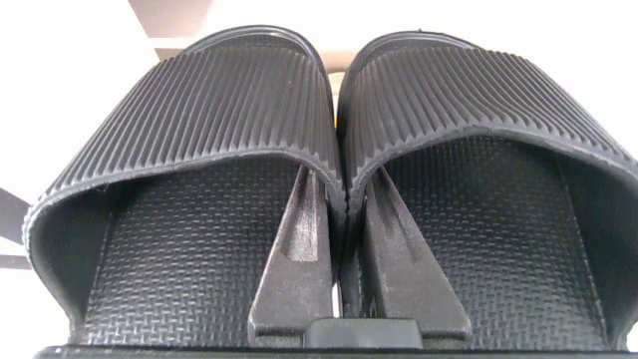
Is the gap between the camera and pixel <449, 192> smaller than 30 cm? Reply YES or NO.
YES
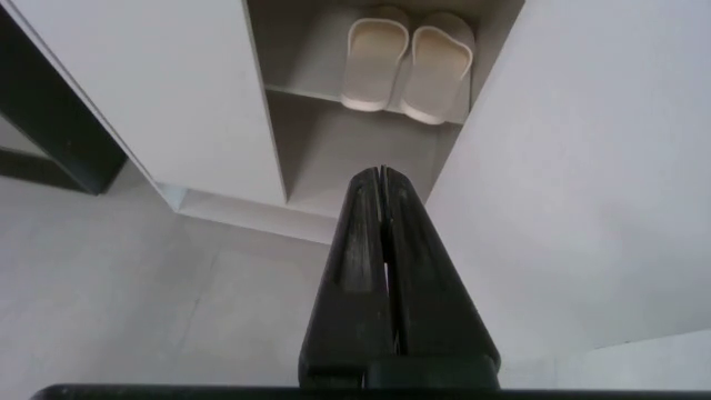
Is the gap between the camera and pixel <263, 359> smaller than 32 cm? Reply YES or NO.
NO
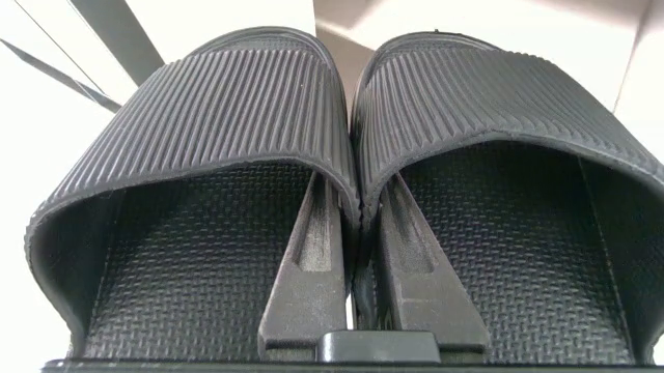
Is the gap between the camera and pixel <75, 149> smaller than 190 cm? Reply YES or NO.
YES
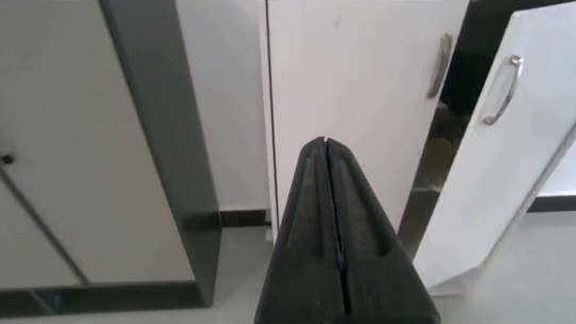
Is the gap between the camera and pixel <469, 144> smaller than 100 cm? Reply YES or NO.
YES
